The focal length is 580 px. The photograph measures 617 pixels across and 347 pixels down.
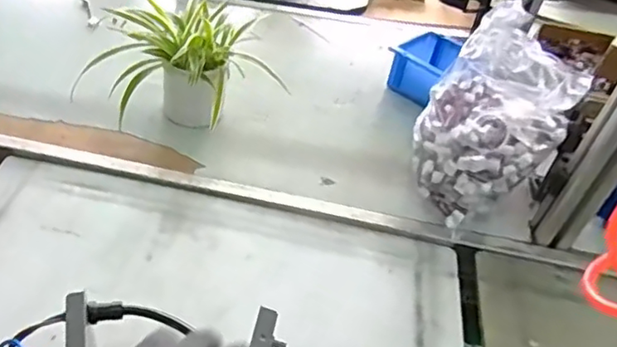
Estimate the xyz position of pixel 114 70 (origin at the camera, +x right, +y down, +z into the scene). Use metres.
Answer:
(-0.269, -0.144, 0.772)

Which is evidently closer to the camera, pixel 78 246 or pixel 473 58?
pixel 78 246

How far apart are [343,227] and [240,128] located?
0.752 ft

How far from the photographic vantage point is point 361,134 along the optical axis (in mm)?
899

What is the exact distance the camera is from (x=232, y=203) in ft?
2.39

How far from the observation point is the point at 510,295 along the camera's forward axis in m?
0.71

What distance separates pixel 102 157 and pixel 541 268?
0.56m

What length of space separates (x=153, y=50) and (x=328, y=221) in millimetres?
333

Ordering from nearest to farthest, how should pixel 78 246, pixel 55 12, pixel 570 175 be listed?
1. pixel 78 246
2. pixel 570 175
3. pixel 55 12

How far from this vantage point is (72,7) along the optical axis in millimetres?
1042

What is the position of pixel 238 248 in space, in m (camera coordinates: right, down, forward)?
(-0.085, 0.089, 0.688)

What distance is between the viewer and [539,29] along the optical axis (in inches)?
42.65

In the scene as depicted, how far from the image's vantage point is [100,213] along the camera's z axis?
0.69 meters

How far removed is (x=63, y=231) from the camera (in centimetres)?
66.2

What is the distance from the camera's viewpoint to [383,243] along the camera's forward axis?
73.8 cm

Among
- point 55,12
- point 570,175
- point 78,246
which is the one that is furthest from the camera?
point 55,12

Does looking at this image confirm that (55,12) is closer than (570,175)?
No

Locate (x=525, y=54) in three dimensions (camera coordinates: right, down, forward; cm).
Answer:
(24.7, -14.0, 74.6)

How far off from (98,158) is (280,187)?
0.830ft

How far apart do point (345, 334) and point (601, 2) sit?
42.42 inches

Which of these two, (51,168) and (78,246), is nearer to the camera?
(78,246)

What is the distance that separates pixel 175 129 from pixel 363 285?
0.36m

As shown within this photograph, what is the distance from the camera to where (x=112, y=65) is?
771mm
